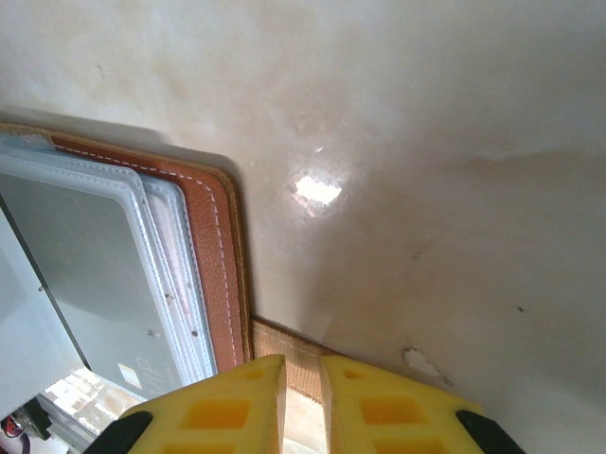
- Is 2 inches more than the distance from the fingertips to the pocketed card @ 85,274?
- No
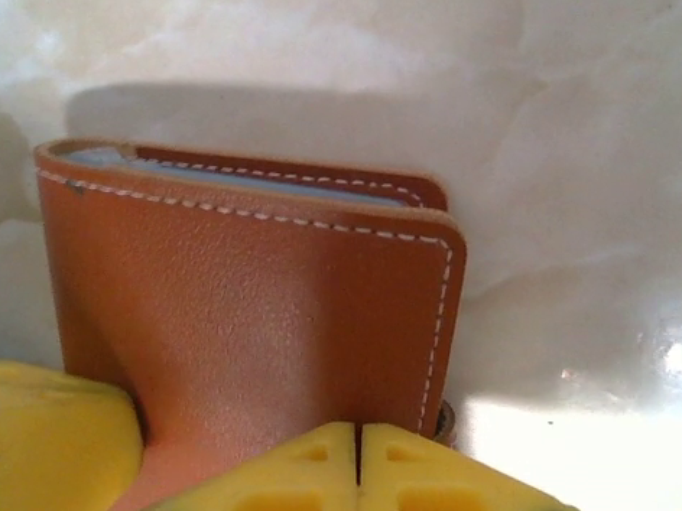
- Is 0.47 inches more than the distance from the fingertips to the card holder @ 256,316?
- No
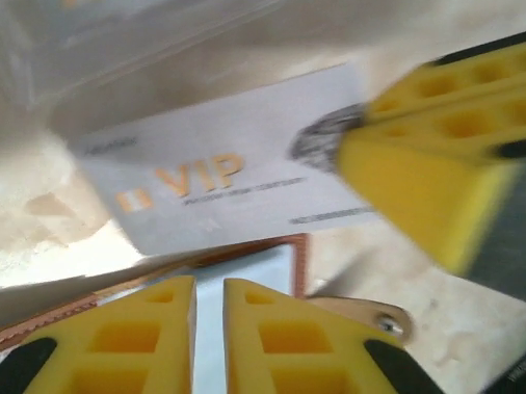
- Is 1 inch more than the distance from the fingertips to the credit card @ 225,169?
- No
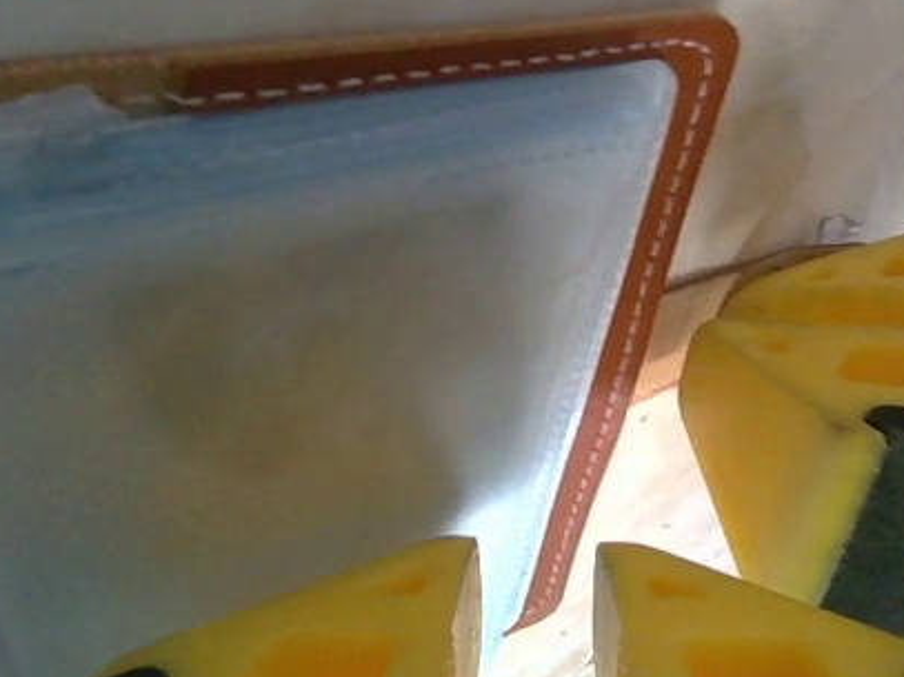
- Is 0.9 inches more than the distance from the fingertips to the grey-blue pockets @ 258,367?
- No
